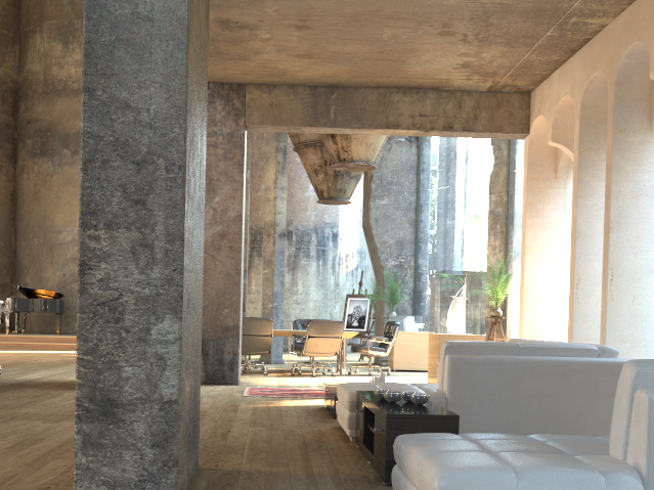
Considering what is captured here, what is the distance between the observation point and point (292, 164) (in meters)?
25.2

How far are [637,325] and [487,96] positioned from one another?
13.6 ft

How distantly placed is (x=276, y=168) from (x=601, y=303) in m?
9.10

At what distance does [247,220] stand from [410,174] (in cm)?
344

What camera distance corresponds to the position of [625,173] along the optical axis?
8973mm

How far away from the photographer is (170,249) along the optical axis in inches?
150

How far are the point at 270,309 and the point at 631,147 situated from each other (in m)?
9.70

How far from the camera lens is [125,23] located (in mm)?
3887

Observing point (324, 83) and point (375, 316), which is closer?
point (324, 83)

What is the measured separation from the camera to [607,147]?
29.9 feet

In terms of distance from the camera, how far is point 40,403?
324 inches

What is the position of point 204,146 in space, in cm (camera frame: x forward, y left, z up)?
(484, 65, 52)

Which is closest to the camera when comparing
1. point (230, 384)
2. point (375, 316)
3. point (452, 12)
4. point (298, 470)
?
point (298, 470)

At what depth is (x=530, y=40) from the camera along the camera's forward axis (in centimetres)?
983

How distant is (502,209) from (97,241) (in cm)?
1300

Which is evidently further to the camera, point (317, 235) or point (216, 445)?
point (317, 235)

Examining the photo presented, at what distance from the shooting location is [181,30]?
3.90 meters

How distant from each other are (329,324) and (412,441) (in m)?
10.1

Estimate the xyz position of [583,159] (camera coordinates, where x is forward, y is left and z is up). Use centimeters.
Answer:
(996, -276, 91)

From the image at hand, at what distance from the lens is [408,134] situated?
12018 mm

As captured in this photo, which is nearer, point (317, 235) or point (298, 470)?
point (298, 470)

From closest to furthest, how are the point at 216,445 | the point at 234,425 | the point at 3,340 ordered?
the point at 216,445, the point at 234,425, the point at 3,340

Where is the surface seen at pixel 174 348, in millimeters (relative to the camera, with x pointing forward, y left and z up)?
(3779, 648, -439)
